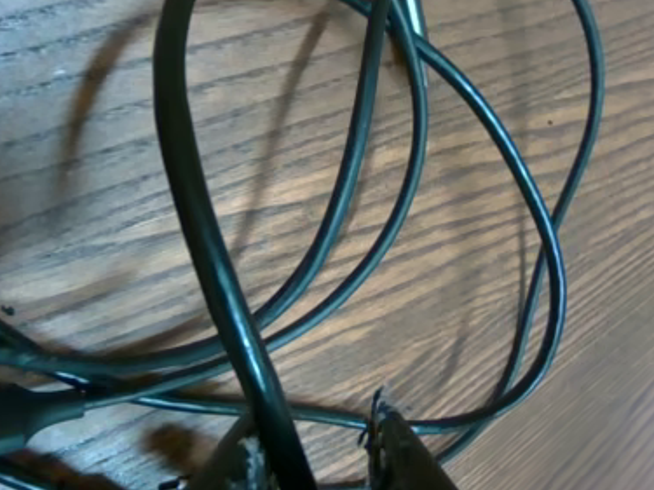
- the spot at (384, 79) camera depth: 17 cm
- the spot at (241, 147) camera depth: 15 cm
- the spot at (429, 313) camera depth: 20 cm
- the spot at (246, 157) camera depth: 15 cm
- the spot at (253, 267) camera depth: 16 cm
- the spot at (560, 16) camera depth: 22 cm
